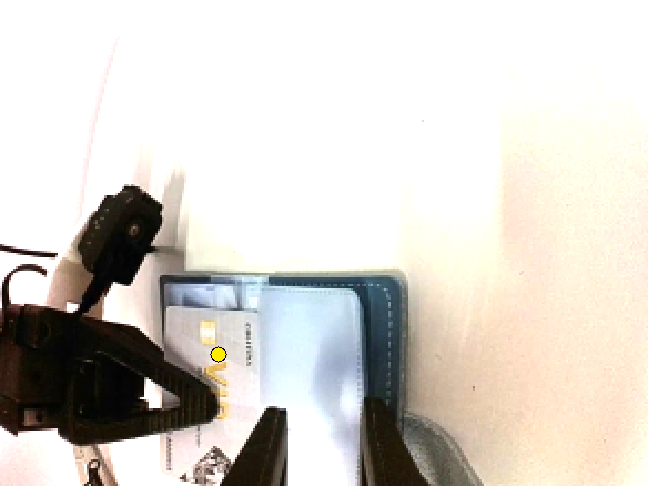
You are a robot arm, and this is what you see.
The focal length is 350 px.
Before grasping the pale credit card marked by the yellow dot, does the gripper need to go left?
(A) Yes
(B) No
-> A
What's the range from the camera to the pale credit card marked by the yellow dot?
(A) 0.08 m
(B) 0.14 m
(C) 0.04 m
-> B
